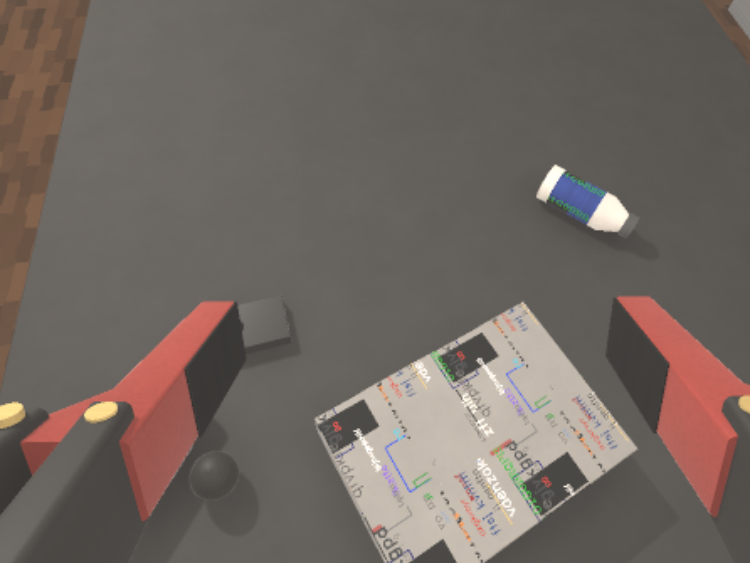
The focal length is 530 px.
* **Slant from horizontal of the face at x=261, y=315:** 0°
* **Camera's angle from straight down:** 29°
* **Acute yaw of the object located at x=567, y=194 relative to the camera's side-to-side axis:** 37°
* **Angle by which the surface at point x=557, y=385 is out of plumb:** 90°
